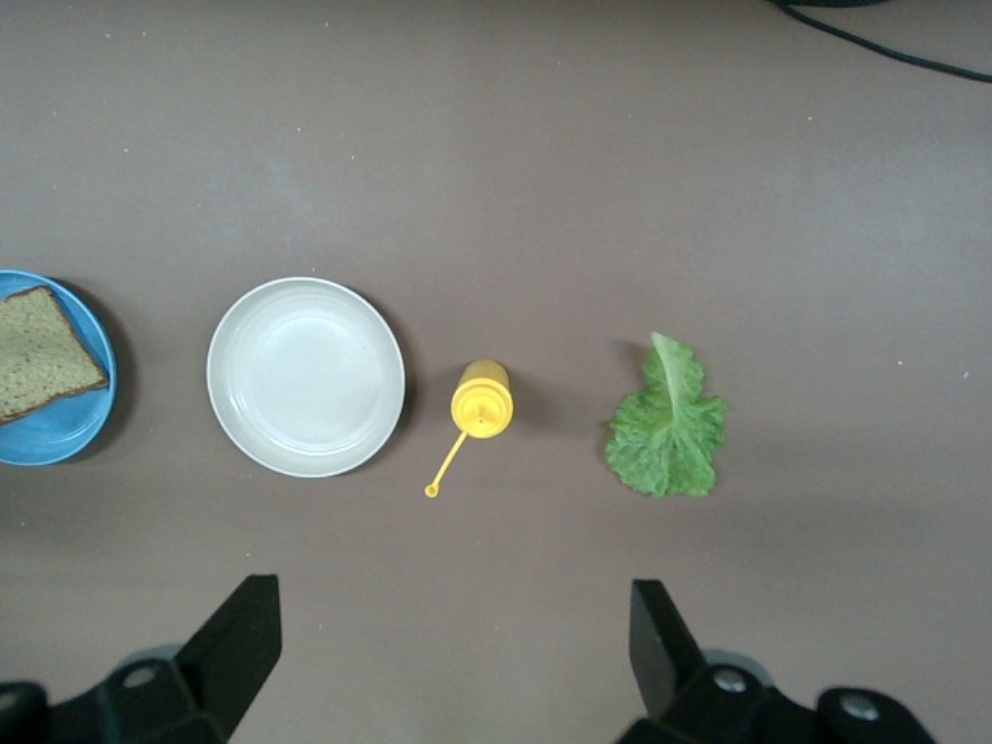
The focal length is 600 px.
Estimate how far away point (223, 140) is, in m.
0.584
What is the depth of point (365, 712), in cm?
66.1
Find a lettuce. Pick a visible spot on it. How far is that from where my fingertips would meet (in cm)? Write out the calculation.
Where the fingertips would meet: pixel (460, 592), depth: about 16.4 cm
Lettuce: pixel (668, 427), depth: about 57.8 cm
Ahead = object depth - fingertip depth = 57.8 - 16.4 = 41.4 cm
Right of the fingertips: about 17.4 cm
Down from the fingertips: about -0.9 cm
Distance = sqrt(ahead^2 + right^2 + down^2) = sqrt(41.4^2 + 17.4^2 + (-0.9)^2) = 44.9 cm
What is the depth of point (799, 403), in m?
0.591
